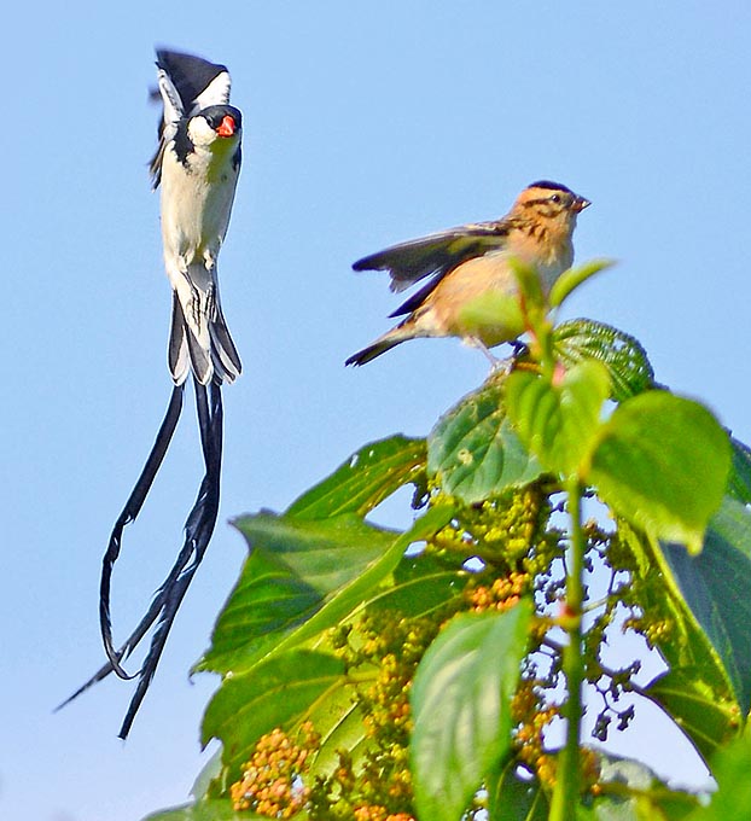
How long do you think the flying black and white bird near (191, 339) is? Answer in a sentence.
In real life, the flying black and white bird near (191, 339) is about 30.1 centimeters long.
Checking: how far is the flying black and white bird near (191, 339) from my camera right now? Answer in a sentence.
As far as I can tell, the flying black and white bird near (191, 339) is 88.4 centimeters from the camera.
Quick check: the perched brown bird near (477, 269) wider than 9 centimeters? True or false?
false
What is the real-world size of the perched brown bird near (477, 269) at its longest? Answer in a sentence.
Measured along its longest side, the perched brown bird near (477, 269) is about 12.7 centimeters.
In three-dimensional space, how far apart are the flying black and white bird near (191, 339) and the perched brown bird near (477, 269)? Answer in a sentence.
The direct distance between the flying black and white bird near (191, 339) and the perched brown bird near (477, 269) works out to 12.9 centimeters.
Say the depth of the perched brown bird near (477, 269). Answer in a sentence.
The perched brown bird near (477, 269) appears at a camera distance of 91.9 centimeters.
